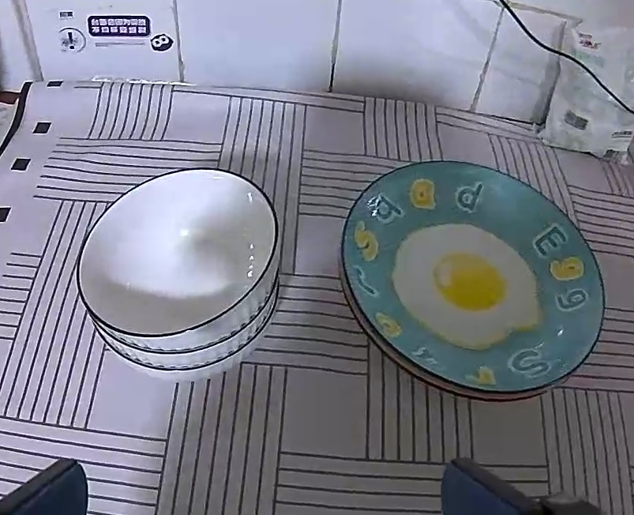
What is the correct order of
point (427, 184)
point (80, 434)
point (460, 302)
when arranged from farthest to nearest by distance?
point (427, 184), point (460, 302), point (80, 434)

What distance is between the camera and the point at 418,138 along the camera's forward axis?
0.542m

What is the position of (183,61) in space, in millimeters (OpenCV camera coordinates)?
(-126, -195, 545)

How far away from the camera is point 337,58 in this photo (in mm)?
547

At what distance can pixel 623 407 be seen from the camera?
15.39 inches

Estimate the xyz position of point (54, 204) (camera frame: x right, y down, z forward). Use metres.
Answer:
(-0.216, -0.048, 0.455)

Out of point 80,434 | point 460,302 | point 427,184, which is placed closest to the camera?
point 80,434

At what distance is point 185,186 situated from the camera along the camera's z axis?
0.356m

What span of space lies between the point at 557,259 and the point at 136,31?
423 millimetres

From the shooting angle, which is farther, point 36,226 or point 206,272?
point 36,226

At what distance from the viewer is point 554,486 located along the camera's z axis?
1.147 ft

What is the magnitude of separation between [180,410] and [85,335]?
3.54 inches

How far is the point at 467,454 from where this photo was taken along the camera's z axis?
1.179ft

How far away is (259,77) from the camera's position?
0.563 metres

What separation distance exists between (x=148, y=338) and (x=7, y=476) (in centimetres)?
14.9

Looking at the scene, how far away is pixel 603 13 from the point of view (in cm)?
48.1

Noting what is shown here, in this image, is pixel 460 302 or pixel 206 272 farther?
pixel 460 302

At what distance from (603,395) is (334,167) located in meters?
0.289

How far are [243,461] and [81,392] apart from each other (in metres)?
0.118

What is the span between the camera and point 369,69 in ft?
1.821

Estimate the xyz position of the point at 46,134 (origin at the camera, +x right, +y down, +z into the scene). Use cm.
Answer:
(-24.9, -12.1, 50.2)

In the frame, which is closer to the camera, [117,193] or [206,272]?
[206,272]

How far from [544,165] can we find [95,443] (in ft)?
1.531
